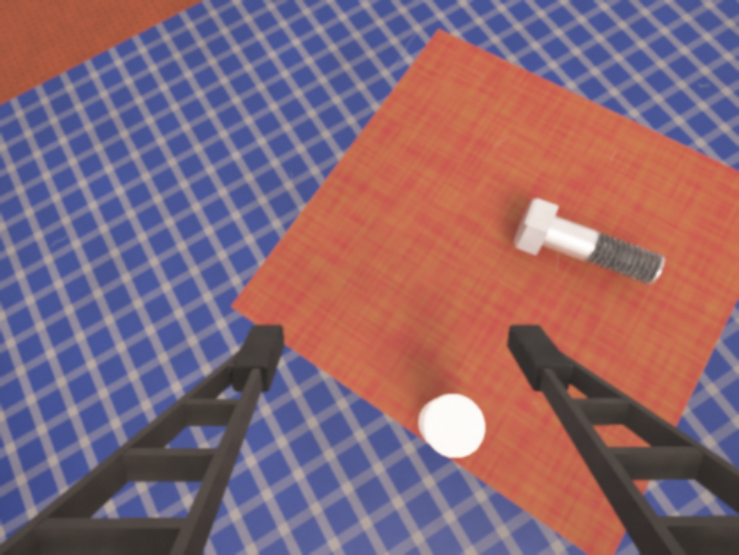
which is nearer, the bolt at [585, 243] or the cylinder at [452, 425]
[1] the cylinder
[2] the bolt
Answer: 1
Distance between the bolt at [585, 243] and the cylinder at [452, 425] please
[1] 14 centimeters
[2] 21 centimeters
Answer: 1
I'm checking: the surface at [165, 41] further than 50 centimeters from the camera?
[1] No
[2] Yes
Answer: 1
The surface at [295, 262] — depth?
[1] 31 centimeters
[2] 14 centimeters
Answer: 1
